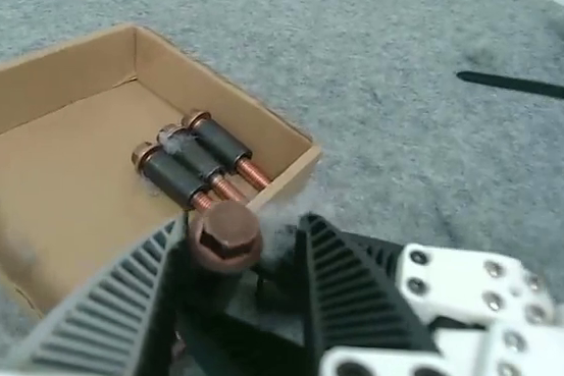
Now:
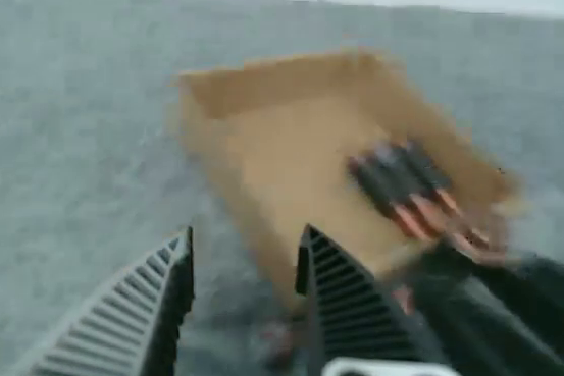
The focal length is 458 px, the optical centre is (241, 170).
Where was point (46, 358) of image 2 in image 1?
on the gripper
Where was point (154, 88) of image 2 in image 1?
out of view
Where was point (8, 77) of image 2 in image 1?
out of view
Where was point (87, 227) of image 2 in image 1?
out of view
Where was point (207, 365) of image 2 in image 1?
out of view
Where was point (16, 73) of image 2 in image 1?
out of view
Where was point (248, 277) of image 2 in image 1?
hidden
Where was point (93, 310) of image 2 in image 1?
on the gripper
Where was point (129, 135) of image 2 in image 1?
out of view
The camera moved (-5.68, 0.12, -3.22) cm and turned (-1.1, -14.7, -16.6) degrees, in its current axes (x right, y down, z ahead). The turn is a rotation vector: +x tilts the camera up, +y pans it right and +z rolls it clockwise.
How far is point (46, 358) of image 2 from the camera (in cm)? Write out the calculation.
In image 1: it moves with the camera, so can't triangulate
Depth by eye ≈ 7.9 cm
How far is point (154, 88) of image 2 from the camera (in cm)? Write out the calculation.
In image 1: out of view, so can't triangulate
Depth by eye ≈ 31.5 cm
